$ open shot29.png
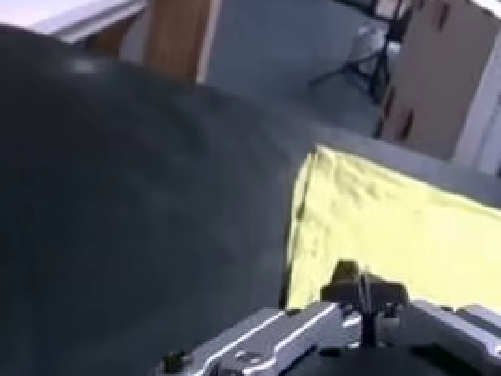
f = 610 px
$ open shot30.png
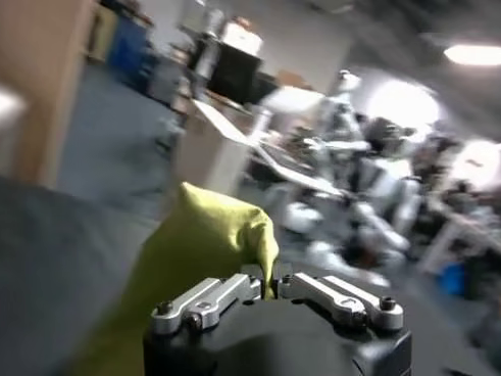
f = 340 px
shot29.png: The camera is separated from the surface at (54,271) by 33 centimeters.
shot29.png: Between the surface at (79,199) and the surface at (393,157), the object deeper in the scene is the surface at (393,157).
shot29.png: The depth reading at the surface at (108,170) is 43 centimeters.
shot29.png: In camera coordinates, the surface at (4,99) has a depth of 49 centimeters.
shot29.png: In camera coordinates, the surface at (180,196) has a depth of 43 centimeters.
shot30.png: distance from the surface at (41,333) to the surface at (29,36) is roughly 106 centimeters
